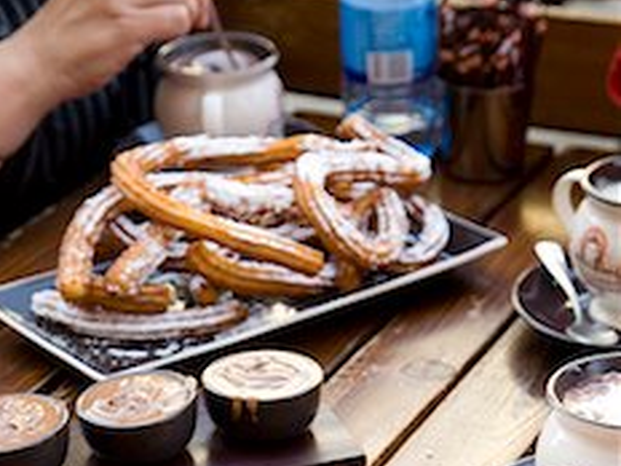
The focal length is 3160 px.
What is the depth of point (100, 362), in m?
1.63
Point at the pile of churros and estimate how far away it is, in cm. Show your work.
Location: (242, 228)
Edges: (33, 303), (429, 175)
Span in pixels = sqrt((429 - 33)^2 + (303 - 175)^2) = 416 px
True span ≈ 22.3 cm
Distance = focal length * true span / span in pixels = 3160 * 22.3 / 416 = 169.4 cm
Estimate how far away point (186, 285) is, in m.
1.69
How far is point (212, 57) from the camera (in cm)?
188.6
